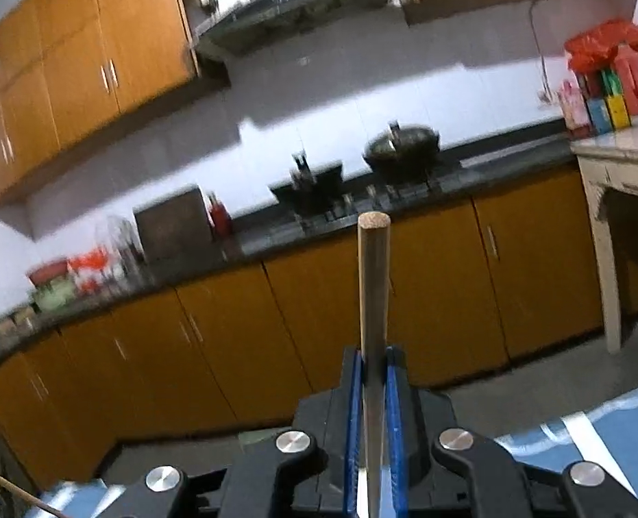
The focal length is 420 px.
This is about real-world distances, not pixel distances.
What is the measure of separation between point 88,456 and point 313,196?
1.63m

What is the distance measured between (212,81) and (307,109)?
0.47 meters

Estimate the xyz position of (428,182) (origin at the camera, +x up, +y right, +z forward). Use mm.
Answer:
(295, 418, 1575)

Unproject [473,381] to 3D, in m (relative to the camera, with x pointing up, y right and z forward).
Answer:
(-0.495, 0.606, 1.557)

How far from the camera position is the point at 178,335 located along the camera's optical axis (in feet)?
5.42

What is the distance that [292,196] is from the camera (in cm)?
165.8

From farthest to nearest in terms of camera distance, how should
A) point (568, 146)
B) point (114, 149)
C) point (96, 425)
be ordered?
point (114, 149) → point (96, 425) → point (568, 146)

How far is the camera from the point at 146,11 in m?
1.52

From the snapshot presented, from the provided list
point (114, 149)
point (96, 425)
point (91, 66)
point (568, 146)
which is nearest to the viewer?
point (568, 146)

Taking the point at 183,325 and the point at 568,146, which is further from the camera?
the point at 183,325

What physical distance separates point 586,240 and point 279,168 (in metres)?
1.39

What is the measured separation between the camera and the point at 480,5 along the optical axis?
158.7cm

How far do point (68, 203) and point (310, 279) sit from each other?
5.709 feet

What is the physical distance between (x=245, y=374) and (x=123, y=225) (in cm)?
113.0

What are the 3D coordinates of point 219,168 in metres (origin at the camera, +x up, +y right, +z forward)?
(0.447, -0.502, 2.045)

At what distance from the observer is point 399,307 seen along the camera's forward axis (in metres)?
1.48

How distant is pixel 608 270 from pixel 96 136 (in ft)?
7.48

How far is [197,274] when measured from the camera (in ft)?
5.12

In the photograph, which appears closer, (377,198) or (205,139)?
(377,198)

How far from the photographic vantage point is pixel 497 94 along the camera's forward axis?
1.75m

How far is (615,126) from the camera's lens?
4.839ft

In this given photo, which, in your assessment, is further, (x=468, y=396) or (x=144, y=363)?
(x=144, y=363)

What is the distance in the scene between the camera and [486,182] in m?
1.32
